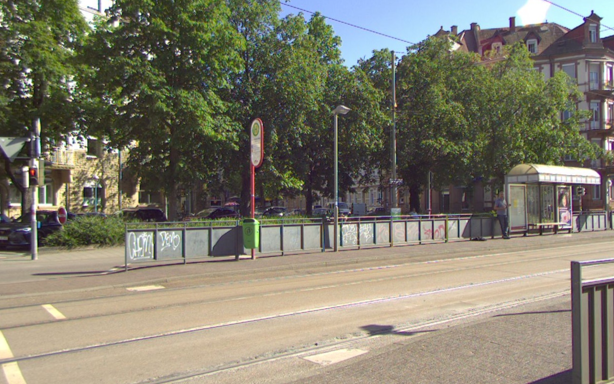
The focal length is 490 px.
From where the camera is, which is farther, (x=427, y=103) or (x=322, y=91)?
(x=427, y=103)

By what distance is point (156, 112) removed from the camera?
20336mm

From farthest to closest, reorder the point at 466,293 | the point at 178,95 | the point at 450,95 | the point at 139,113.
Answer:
1. the point at 450,95
2. the point at 139,113
3. the point at 178,95
4. the point at 466,293

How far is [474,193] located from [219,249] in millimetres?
44284

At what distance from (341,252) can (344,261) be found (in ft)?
3.38

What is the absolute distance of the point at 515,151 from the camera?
3275cm

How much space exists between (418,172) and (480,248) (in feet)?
60.9

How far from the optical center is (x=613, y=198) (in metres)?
49.8

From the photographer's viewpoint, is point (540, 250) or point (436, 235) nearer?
point (540, 250)

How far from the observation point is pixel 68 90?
92.6 ft

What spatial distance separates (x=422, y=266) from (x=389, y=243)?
14.5 feet

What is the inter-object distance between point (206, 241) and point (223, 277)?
8.30 ft

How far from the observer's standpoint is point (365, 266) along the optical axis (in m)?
11.3

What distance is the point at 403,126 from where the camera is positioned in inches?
1202

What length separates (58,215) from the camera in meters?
17.9

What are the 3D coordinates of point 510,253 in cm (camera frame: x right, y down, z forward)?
(564, 164, 1391)

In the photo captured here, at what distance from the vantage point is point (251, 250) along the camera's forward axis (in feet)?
41.7

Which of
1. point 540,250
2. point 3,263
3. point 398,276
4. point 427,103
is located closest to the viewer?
point 398,276

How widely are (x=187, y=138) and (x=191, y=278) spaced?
12.2 meters

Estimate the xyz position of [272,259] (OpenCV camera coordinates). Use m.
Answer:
(-0.81, 1.51, 11.41)

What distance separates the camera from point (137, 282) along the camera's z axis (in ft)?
29.5

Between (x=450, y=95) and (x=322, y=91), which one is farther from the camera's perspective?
(x=450, y=95)

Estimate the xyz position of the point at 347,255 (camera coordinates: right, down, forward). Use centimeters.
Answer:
(102, 153, 1244)
